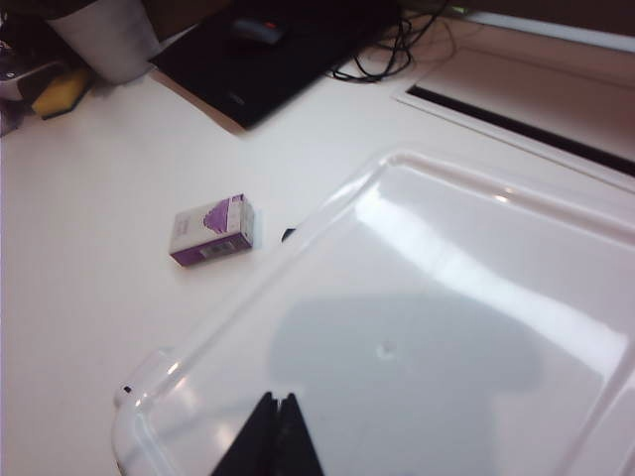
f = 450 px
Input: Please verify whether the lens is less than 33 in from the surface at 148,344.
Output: Yes.
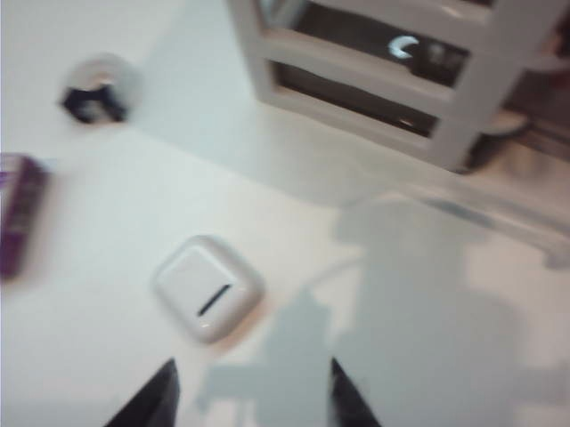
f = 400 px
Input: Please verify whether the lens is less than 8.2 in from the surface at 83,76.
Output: No.
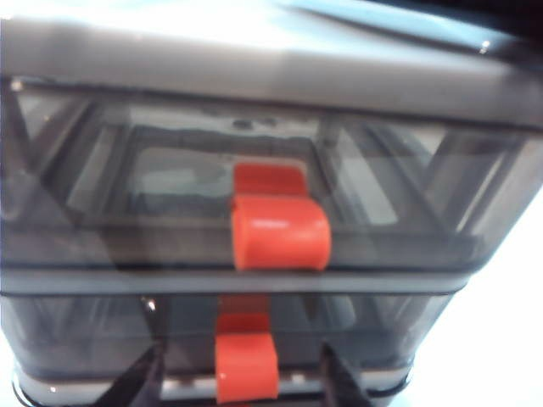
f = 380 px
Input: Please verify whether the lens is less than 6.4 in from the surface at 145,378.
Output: Yes.
